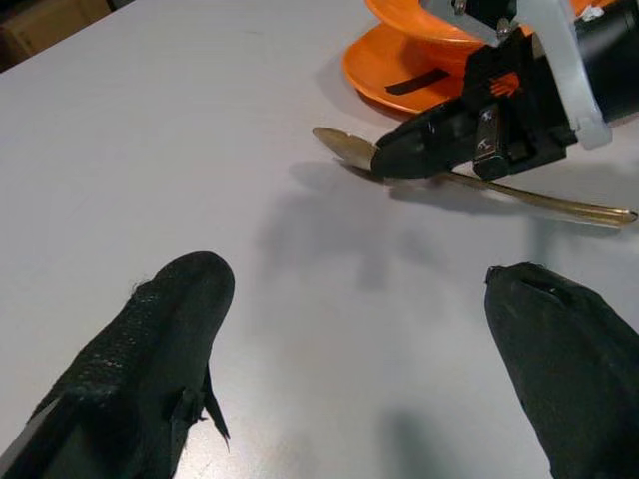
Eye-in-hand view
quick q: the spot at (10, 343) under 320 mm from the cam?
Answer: yes
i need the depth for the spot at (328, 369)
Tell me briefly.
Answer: I'd estimate 200 mm.
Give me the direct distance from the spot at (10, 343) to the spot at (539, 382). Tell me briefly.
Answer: 281 mm or so.
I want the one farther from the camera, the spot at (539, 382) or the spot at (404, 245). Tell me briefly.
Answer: The spot at (404, 245) is farther.
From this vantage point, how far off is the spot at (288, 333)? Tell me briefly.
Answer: I'd estimate 215 mm.
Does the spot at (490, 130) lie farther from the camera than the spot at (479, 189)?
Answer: no
